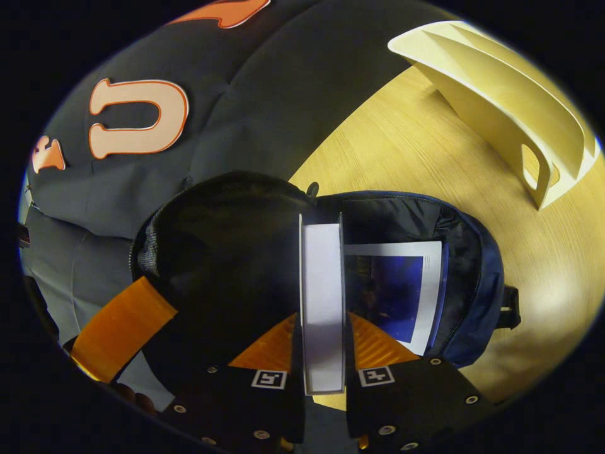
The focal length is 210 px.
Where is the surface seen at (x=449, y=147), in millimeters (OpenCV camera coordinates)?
(224, -142, 227)

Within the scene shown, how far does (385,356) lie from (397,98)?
0.487m

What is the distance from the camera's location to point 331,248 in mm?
143

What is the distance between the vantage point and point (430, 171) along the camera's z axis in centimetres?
25.6

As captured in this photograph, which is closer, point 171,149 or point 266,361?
point 266,361

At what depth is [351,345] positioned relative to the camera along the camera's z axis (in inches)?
3.64

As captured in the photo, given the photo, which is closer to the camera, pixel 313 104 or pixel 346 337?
pixel 346 337

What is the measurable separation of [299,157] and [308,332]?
531mm

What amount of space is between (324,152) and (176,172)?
0.420 metres

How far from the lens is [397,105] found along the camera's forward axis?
0.317m

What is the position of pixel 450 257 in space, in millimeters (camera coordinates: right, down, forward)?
(173, 40, 187)

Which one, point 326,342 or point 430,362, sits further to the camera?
point 326,342

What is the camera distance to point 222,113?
0.349m

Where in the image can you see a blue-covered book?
(394, 293)

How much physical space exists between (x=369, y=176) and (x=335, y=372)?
36.0cm

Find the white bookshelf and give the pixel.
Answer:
(508, 108)

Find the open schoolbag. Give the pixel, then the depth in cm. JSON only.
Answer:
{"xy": [476, 284], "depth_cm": 15.6}

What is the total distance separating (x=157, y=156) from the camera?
39.6 centimetres

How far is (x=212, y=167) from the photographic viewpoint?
0.494 m

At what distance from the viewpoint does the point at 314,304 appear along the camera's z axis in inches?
5.03
